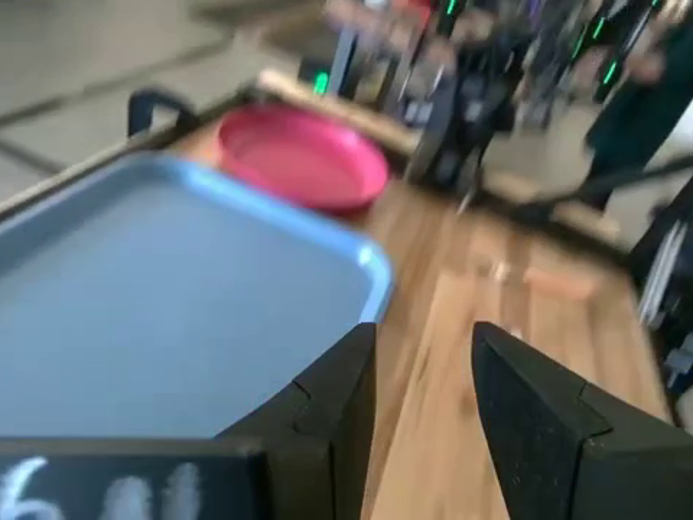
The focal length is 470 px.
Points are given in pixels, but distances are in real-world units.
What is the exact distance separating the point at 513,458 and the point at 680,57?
1884mm

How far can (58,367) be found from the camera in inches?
15.30

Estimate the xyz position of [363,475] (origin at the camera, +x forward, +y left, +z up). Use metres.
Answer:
(0.087, -0.003, -0.040)

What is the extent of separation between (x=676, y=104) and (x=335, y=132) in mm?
1440

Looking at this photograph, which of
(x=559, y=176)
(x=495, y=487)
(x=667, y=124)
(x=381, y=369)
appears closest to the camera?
(x=495, y=487)

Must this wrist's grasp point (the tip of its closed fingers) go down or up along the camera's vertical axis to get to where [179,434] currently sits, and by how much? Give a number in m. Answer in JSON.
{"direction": "down", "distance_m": 0.115}

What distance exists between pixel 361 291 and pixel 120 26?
3.49 m

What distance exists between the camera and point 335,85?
1.93m

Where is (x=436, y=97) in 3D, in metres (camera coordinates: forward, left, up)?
(0.576, -0.113, 0.202)

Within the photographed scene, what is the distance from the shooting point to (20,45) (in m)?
2.66

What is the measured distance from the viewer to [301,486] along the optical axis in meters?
0.04

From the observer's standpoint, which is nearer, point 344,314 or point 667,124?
point 344,314

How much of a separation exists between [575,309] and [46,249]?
64.1 centimetres

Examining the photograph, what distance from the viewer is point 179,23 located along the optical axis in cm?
358.8

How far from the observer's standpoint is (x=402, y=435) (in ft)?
1.38

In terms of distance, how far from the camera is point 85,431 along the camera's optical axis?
35.7cm

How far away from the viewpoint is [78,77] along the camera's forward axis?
2591 millimetres

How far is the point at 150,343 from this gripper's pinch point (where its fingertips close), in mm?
375

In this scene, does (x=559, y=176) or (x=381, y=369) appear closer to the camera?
(x=381, y=369)

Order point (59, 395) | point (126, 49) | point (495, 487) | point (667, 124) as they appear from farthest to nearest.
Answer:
1. point (126, 49)
2. point (667, 124)
3. point (495, 487)
4. point (59, 395)

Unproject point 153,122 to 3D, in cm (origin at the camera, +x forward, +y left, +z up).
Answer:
(70.5, 27.8, 20.0)

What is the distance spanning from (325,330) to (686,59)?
65.67 inches

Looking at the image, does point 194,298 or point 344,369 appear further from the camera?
point 194,298

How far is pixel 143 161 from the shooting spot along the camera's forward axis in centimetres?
58.9

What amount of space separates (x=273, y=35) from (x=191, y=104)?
3.73 meters

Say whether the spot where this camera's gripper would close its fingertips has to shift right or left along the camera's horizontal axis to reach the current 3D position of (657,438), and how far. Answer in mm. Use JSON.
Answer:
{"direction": "right", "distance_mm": 19}

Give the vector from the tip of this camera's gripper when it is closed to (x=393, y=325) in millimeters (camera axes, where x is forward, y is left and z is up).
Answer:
(415, -34, -54)
